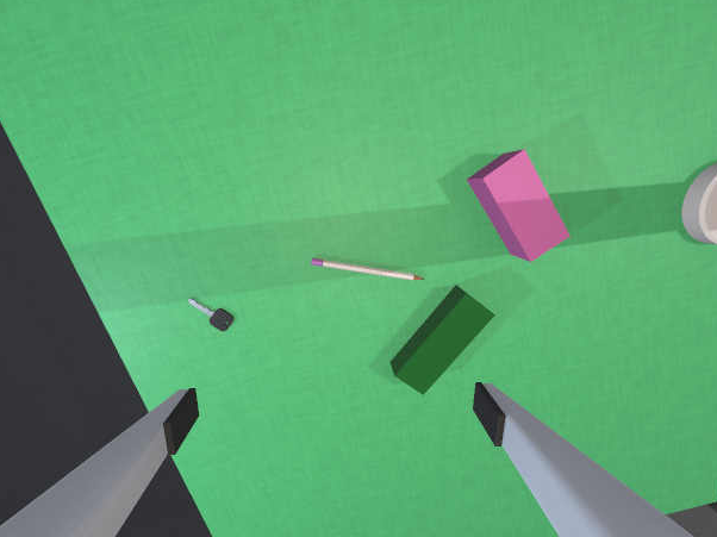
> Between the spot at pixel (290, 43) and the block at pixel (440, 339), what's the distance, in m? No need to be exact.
0.32 m or so.
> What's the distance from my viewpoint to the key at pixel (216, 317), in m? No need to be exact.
Estimated at 0.35 m.
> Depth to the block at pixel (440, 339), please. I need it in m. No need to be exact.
The depth is 0.34 m.
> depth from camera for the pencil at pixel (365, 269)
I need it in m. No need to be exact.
Its depth is about 0.34 m.
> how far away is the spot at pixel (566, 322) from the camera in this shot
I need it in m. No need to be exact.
Depth: 0.38 m.
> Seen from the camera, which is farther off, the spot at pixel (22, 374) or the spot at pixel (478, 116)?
The farther one is the spot at pixel (22, 374).
